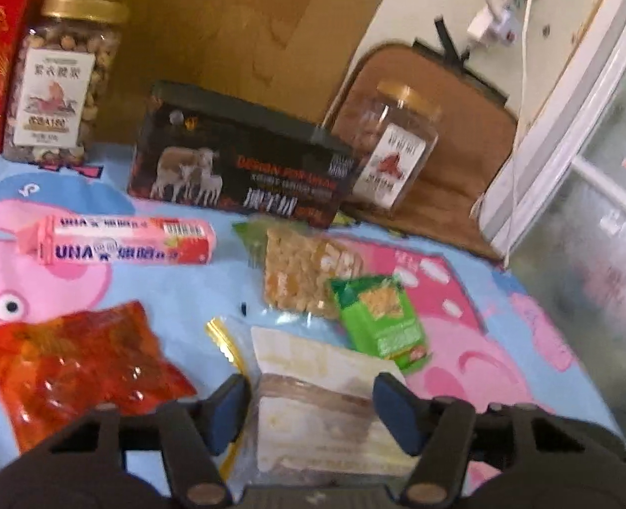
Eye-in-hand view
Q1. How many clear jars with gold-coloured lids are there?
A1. There are two clear jars with gold-coloured lids.

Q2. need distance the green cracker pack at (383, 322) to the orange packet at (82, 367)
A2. 0.178 meters

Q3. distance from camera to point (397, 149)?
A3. 0.423 meters

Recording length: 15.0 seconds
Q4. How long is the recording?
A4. The recording is 15.0 seconds long.

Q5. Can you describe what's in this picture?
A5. A black two-fingered gripper is over a packaged item on a blue and pink cartoon tablecloth, with various snack packets, jars, a black box and a brown bag around it.

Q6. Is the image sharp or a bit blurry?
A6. The image is a bit blurry, and fine details are soft.

